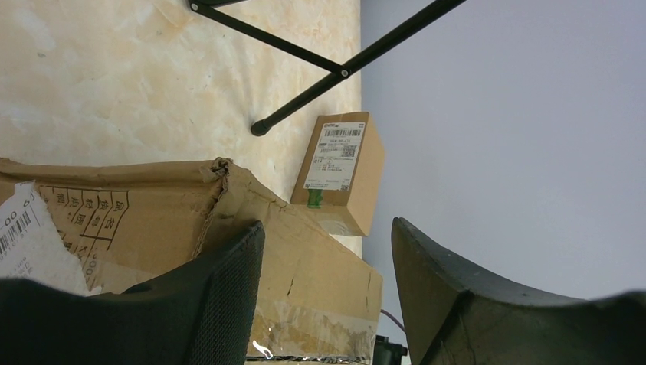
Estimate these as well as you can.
Q: Depth estimate for the spot at pixel [572, 168], please.
A: 66.3 centimetres
Q: I'd like the distance from the camera to the spot at pixel [261, 210].
A: 14.6 centimetres
Q: Can you tell me whether the spot at pixel [289, 128] or the spot at pixel [496, 98] is closer to the camera?
A: the spot at pixel [289, 128]
